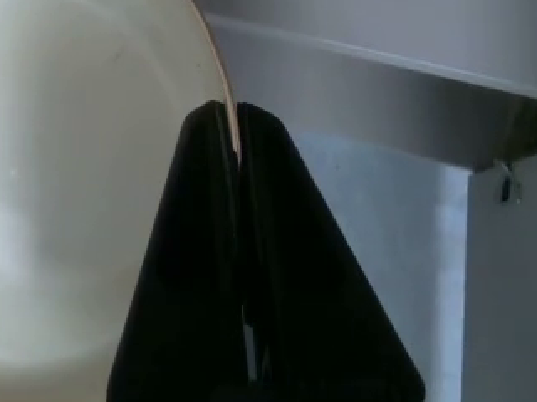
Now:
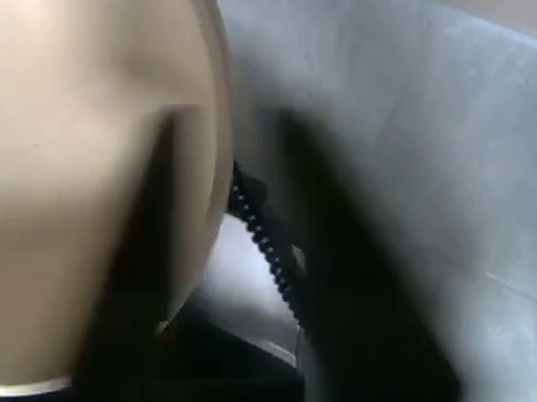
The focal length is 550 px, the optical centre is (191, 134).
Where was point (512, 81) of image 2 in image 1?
[327, 168]
